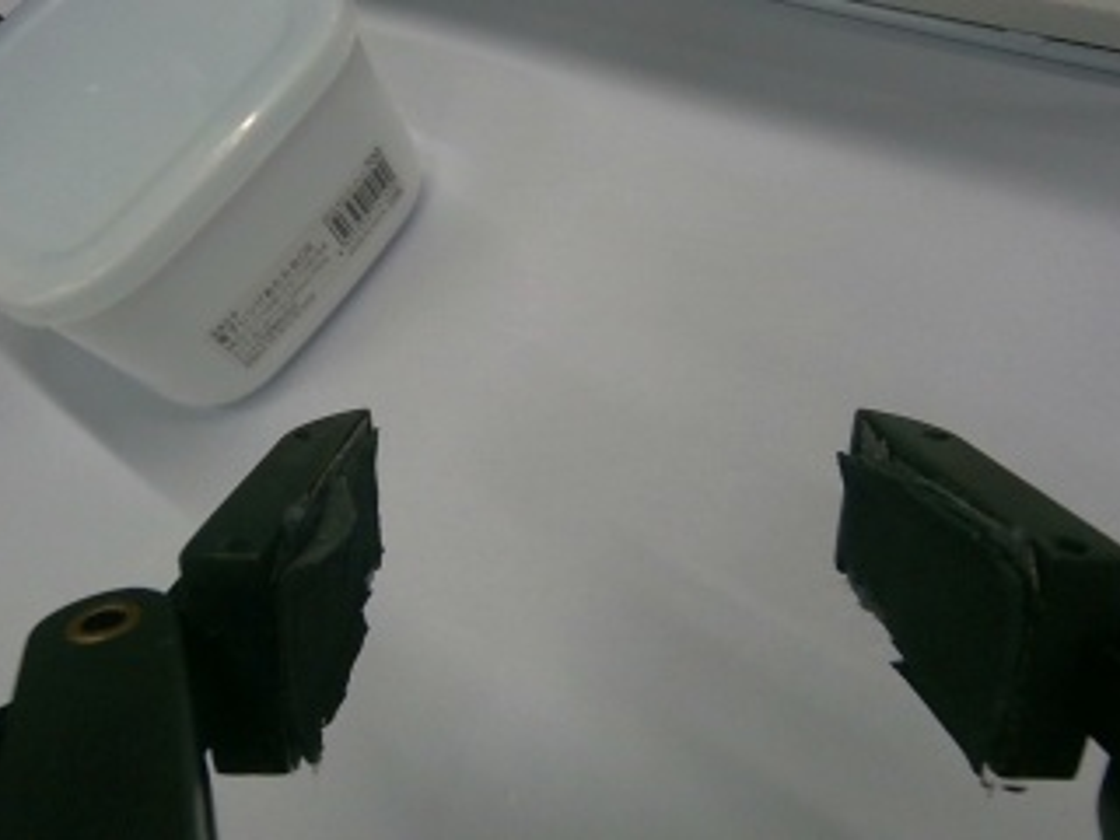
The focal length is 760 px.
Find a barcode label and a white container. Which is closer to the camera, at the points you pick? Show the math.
Barcode label: at (372, 194), depth ≈ 21.4 cm
White container: at (152, 169), depth ≈ 17.6 cm
Depths: 17.6 < 21.4
Answer: white container
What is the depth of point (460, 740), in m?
0.162
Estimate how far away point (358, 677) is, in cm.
17.4
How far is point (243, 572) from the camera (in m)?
0.067
